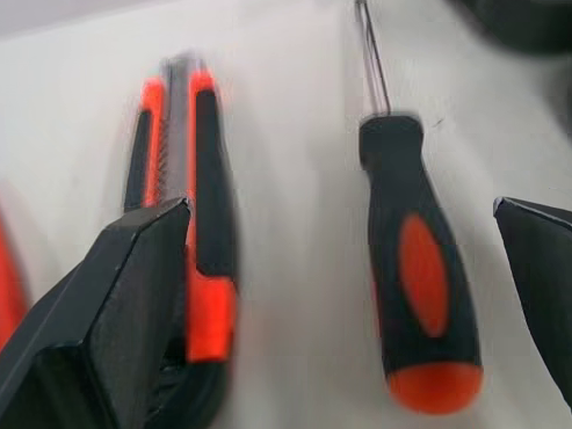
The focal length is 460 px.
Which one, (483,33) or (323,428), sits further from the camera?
(483,33)

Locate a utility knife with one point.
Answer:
[186,201]

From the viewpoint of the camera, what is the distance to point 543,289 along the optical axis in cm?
8.2

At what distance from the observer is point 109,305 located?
64 millimetres

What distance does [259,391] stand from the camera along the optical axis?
4.87 inches

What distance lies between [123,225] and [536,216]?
2.97 inches

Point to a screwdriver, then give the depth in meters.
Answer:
[412, 271], 0.112 meters

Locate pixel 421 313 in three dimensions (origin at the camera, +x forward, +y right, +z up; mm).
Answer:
(107, 32, -23)

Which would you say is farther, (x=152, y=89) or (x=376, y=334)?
(x=152, y=89)

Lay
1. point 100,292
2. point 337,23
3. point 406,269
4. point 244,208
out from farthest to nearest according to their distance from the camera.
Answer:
point 337,23
point 244,208
point 406,269
point 100,292

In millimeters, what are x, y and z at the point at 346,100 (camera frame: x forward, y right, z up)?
(181, 24, 46)

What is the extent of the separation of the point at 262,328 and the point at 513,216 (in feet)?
0.241

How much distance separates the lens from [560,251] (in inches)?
3.00

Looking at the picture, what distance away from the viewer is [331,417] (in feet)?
0.382

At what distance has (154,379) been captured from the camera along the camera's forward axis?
3.13 inches

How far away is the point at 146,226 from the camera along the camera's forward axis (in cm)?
8.0

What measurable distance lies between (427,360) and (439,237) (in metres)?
0.031

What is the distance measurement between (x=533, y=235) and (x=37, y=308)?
0.279ft

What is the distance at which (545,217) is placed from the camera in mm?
82
